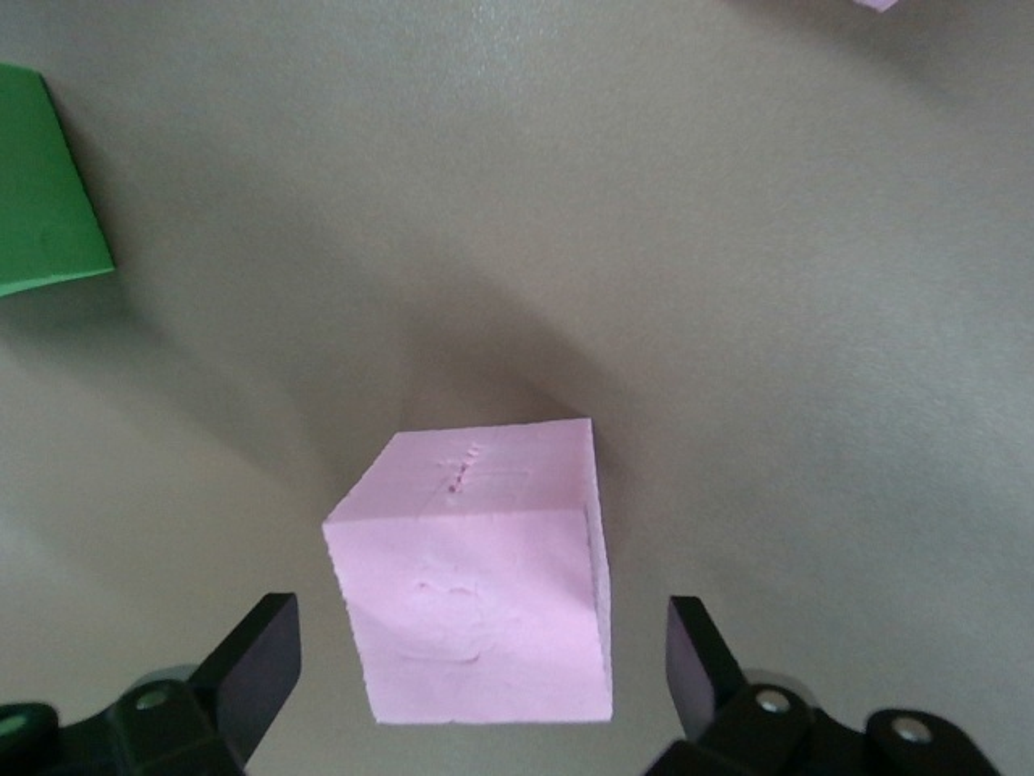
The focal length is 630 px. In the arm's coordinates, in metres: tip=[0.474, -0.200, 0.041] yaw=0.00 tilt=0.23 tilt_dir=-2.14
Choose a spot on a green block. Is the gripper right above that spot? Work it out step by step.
Green block: pixel (52, 241)
Where the gripper would land: (482, 631)
Offset right in the image ≈ -0.128 m
Offset up in the image ≈ 0.100 m
Image right, in the arm's axes = (cos(yaw), sin(yaw)) = (cos(0.00), sin(0.00)) = (1.000, 0.000)
Image up, in the arm's axes = (-sin(yaw), cos(yaw)) = (0.000, 1.000)
Move = offset right · image right + offset up · image up = -0.128 · (1.000, 0.000) + 0.100 · (0.000, 1.000) = (-0.128, 0.100) m
Goal = tip + move = (0.474, -0.200) + (-0.128, 0.100) = (0.346, -0.100) m
Length of the move = √((-0.128)² + 0.100²) = 0.162 m
Lined up (within 0.02 m)? 0.162 ≥ 0.02, so no
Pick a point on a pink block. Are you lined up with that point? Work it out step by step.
Pink block: pixel (469, 556)
Where the gripper would land: (482, 631)
Offset right in the image ≈ 0.000 m
Offset up in the image ≈ 0.028 m
Image right, in the arm's axes = (cos(yaw), sin(yaw)) = (cos(0.00), sin(0.00)) = (1.000, 0.000)
Image up, in the arm's axes = (-sin(yaw), cos(yaw)) = (0.000, 1.000)
Move = offset right · image right + offset up · image up = 0.000 · (1.000, 0.000) + 0.028 · (0.000, 1.000) = (0.000, 0.028) m
Goal = tip + move = (0.474, -0.200) + (0.000, 0.028) = (0.474, -0.172) m
Length of the move = √(0.000² + 0.028²) = 0.028 m
Lined up (within 0.02 m)? 0.028 ≥ 0.02, so no
